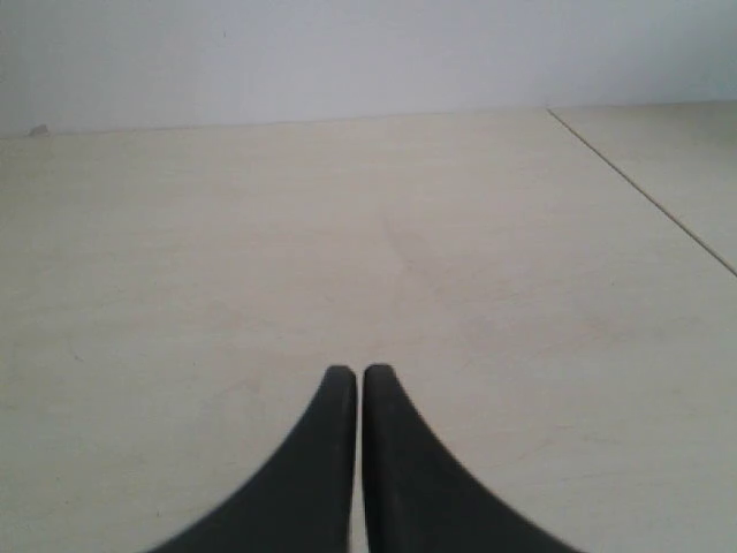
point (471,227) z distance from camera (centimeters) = 47.6
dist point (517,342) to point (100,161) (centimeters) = 44.0
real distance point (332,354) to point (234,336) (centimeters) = 6.6
